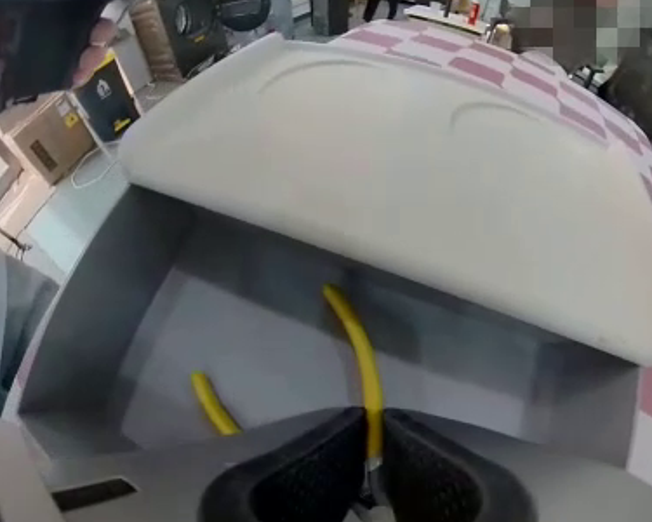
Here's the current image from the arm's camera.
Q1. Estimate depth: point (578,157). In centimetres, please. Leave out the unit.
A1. 10.0

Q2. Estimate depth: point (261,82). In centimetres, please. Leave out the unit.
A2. 13.2

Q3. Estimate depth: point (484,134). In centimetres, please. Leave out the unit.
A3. 10.6

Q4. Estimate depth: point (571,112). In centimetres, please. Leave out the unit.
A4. 26.7

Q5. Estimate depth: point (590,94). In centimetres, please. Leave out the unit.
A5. 31.6

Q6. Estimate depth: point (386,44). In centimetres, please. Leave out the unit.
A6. 35.0

